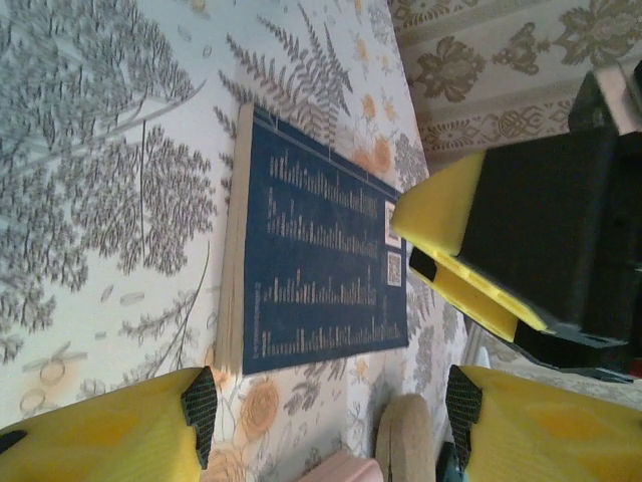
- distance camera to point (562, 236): 10.6 cm
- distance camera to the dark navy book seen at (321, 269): 22.4 cm
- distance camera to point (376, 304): 27.8 cm
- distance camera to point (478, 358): 56.6 cm
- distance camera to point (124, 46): 14.4 cm
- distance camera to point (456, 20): 38.8 cm
